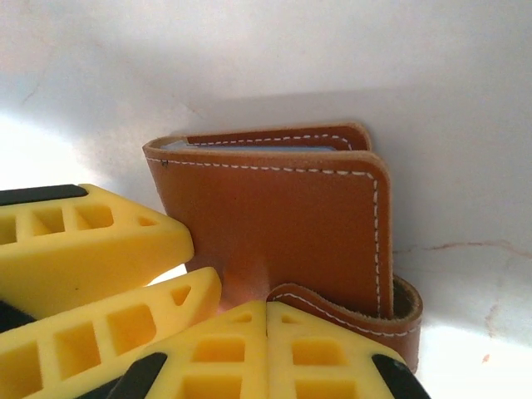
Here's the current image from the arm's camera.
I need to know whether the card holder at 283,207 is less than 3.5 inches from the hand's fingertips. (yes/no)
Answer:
Yes.
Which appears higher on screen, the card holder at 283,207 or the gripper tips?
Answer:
The card holder at 283,207.
